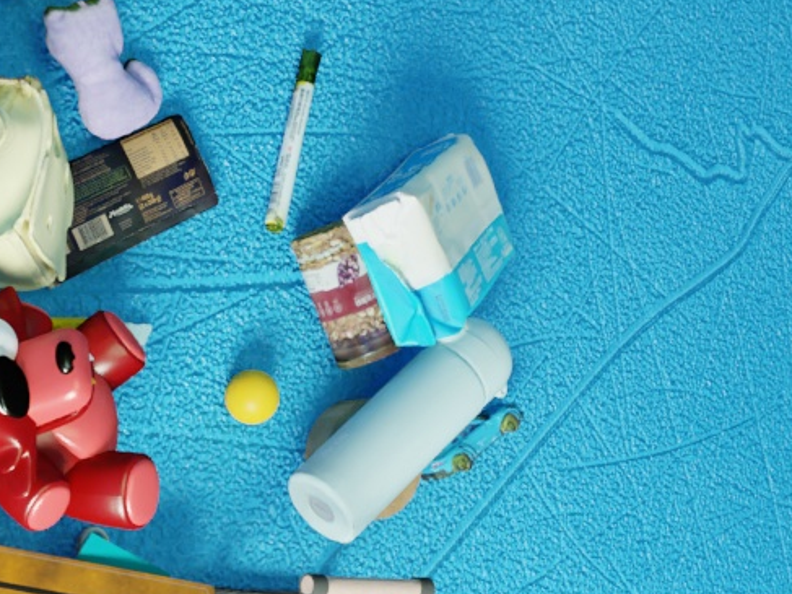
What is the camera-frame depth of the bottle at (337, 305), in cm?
113.6
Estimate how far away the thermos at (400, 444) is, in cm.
111.8
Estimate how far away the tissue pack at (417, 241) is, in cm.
114.9
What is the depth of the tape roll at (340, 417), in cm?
115.5
